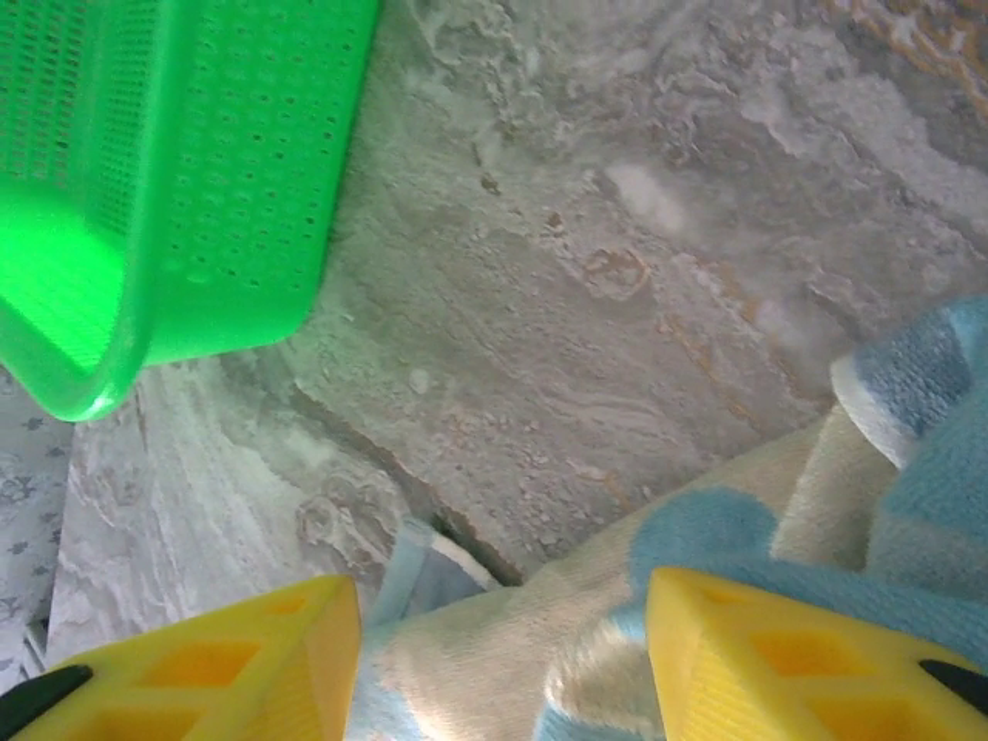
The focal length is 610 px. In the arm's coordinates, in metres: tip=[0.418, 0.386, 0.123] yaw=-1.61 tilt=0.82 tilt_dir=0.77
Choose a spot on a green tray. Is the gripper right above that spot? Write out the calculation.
Green tray: pixel (176, 130)
Going straight down, the gripper lands at: (700, 521)
Error right in the picture ≈ -0.126 m
Error up in the picture ≈ 0.120 m
Picture right, in the arm's axes = (cos(yaw), sin(yaw)) = (cos(-1.61), sin(-1.61)) = (-0.039, -0.999)
Picture up, in the arm's axes = (-sin(yaw), cos(yaw)) = (0.999, -0.039)
Move = error right · picture right + error up · picture up = -0.126 · (-0.039, -0.999) + 0.120 · (0.999, -0.039) = (0.125, 0.121) m
Goal = tip + move = (0.418, 0.386) + (0.125, 0.121) = (0.543, 0.507) m
Distance to move = √(0.125² + 0.121²) = 0.174 m
Lined up (within 0.02 m)? 0.174 ≥ 0.02, so no
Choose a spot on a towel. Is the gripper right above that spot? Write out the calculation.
Towel: pixel (443, 670)
Going straight down, the gripper lands at: (700, 521)
Error right in the picture ≈ -0.077 m
Error up in the picture ≈ -0.050 m
Picture right, in the arm's axes = (cos(yaw), sin(yaw)) = (cos(-1.61), sin(-1.61)) = (-0.039, -0.999)
Picture up, in the arm's axes = (-sin(yaw), cos(yaw)) = (0.999, -0.039)
Move = error right · picture right + error up · picture up = -0.077 · (-0.039, -0.999) + (-0.050) · (0.999, -0.039) = (-0.047, 0.079) m
Goal = tip + move = (0.418, 0.386) + (-0.047, 0.079) = (0.371, 0.465) m
Distance to move = √((-0.047)² + 0.079²) = 0.092 m
Lined up (within 0.02 m)? 0.092 ≥ 0.02, so no
